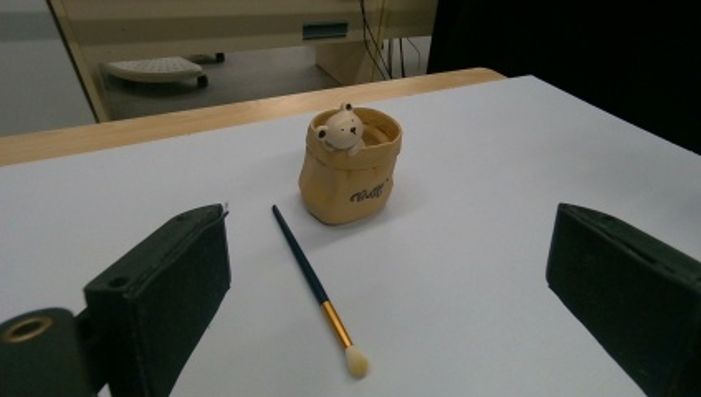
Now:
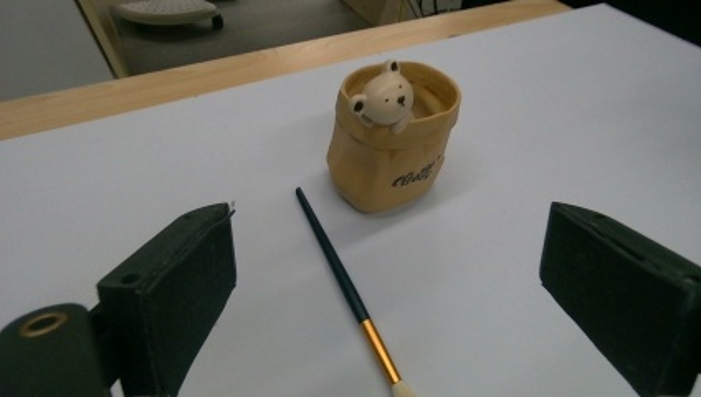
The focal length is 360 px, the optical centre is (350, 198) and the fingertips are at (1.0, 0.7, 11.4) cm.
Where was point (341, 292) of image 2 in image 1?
[308, 284]
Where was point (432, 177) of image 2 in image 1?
[383, 198]
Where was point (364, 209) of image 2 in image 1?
[328, 221]
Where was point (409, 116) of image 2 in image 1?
[360, 143]
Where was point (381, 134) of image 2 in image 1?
[339, 157]
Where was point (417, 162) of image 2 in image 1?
[369, 182]
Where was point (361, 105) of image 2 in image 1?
[323, 133]
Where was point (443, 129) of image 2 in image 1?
[389, 156]
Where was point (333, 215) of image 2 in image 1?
[302, 228]
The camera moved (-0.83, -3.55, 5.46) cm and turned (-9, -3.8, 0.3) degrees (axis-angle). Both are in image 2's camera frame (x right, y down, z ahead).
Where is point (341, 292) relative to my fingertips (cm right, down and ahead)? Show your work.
Same point in image 1: (308, 284)
Lens distortion: small
Corrected for the turn = (308, 284) rotated by (9, 3.8, -0.3) degrees = (333, 226)
Disparity in y = 226 - 292 = -66 px
Pixels from centre = 226 - 198 = 28 px
Depth = (focal length * move down - pixels from centre * move ahead) / disparity = (360 * (-3.55) - 28 * 5.46) / (-66) = (-1278 - 152.88) / (-66) = -1430.88 / (-66) = 21.7 cm
Right of the camera = (x - centre x) * depth / focal length = (341 - 350) * 21.7 / 360 = -0.5 cm
Down from the camera = (y - centre y) * depth / focal length = (292 - 198) * 21.7 / 360 = 5.7 cm
From the fingertips = (right, down, depth) - fingertips = (-0.5, 5.7, 21.7) - (1.0, 0.7, 11.4) = (-1.5, 5.0, 10.3) cm
If I closed now, would that point be between the fingertips? no
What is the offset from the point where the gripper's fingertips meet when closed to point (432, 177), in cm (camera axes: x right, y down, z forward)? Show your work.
Same point in image 1: (383, 198)
Lens distortion: small
Corrected for the turn = (383, 198) rotated by (9, 3.8, -0.3) degrees = (408, 140)
Disparity in y = 140 - 177 = -37 px
Pixels from centre = 140 - 198 = -58 px
Depth = (focal length * move down - pixels from centre * move ahead) / disparity = (360 * (-3.55) - (-58) * 5.46) / (-37) = (-1278 - (-316.68)) / (-37) = -961.32 / (-37) = 26.0 cm
Right of the camera = (x - centre x) * depth / focal length = (432 - 350) * 26.0 / 360 = 5.9 cm
Down from the camera = (y - centre y) * depth / focal length = (177 - 198) * 26.0 / 360 = -1.5 cm
From the fingertips = (right, down, depth) - fingertips = (5.9, -1.5, 26.0) - (1.0, 0.7, 11.4) = (4.9, -2.2, 14.6) cm
If I closed now, would that point be between the fingertips? no
